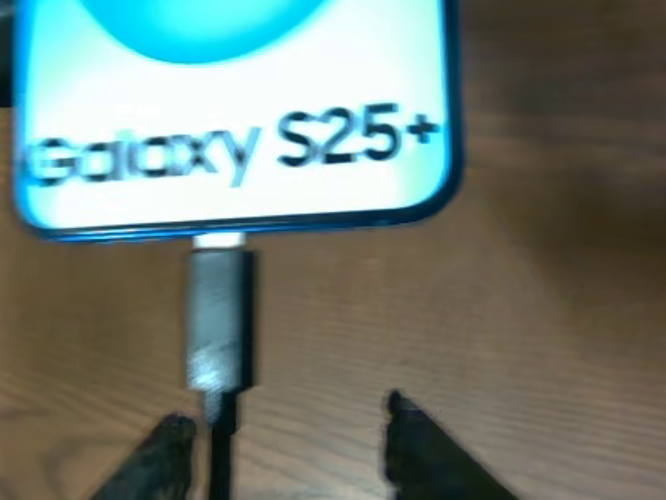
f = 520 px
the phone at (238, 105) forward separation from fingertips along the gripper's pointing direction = 1 cm.
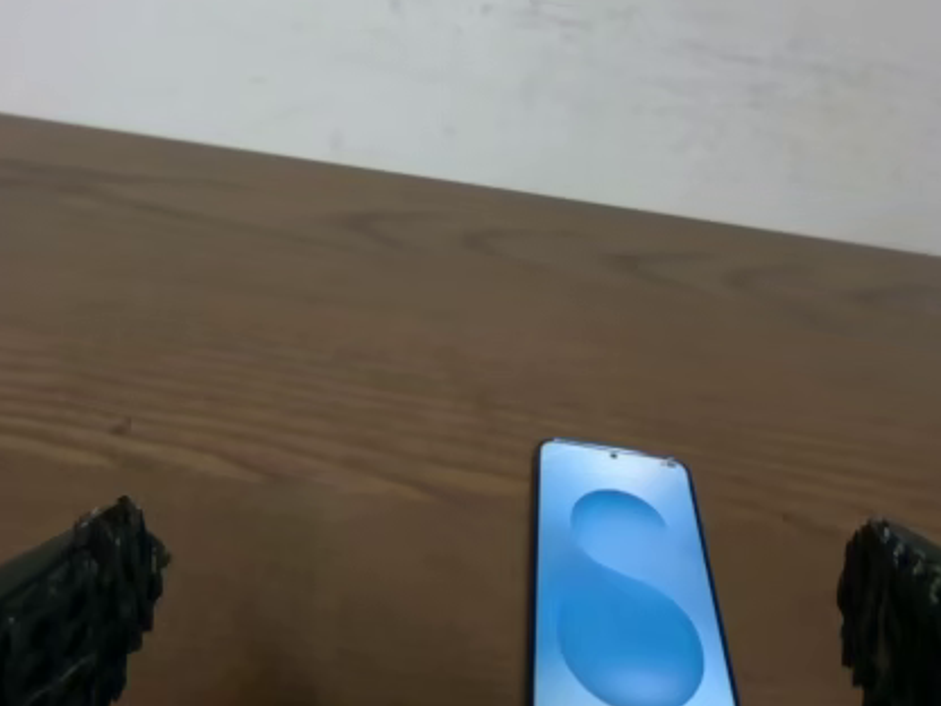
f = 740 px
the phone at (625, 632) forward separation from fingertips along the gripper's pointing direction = 12 cm.
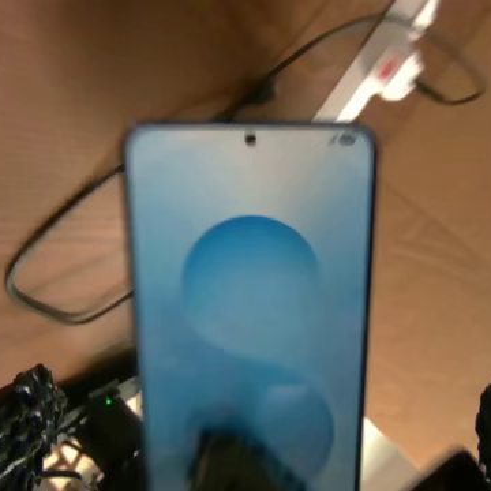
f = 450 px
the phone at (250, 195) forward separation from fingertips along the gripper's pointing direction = 5 cm.
